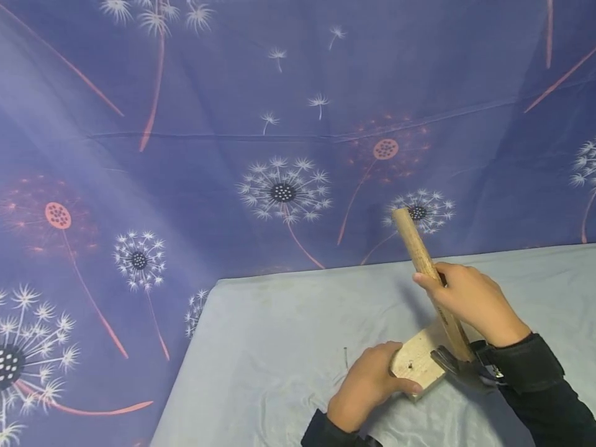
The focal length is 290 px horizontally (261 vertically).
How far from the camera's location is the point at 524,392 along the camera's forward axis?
0.292 metres

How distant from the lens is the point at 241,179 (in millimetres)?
535

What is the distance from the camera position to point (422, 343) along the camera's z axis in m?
0.486

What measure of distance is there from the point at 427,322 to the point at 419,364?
0.113 m

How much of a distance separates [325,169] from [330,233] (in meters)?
0.175

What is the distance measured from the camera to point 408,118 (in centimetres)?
42.1

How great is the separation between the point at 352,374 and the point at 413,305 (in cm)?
24.9

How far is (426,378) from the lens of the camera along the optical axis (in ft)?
1.469

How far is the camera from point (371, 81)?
0.390 m

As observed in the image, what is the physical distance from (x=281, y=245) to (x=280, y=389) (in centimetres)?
31.0

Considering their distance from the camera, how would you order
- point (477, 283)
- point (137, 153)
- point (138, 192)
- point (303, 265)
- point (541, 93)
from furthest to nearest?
point (303, 265) > point (138, 192) > point (137, 153) > point (541, 93) > point (477, 283)

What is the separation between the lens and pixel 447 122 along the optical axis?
1.396ft

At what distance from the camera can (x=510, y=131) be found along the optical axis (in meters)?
0.434

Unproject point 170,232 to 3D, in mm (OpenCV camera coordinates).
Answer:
(-269, 21, 641)

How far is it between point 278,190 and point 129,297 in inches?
12.90

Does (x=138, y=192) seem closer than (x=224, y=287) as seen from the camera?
Yes

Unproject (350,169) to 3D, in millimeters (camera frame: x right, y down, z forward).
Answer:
(91, -105, 497)

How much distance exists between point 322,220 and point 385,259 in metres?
0.206

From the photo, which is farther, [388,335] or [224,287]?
[224,287]

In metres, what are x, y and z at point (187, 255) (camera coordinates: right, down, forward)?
(-0.250, 0.081, 0.685)

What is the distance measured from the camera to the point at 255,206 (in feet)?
1.883

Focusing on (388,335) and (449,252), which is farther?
(449,252)

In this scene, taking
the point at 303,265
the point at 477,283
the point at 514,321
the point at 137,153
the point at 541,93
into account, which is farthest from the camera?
the point at 303,265
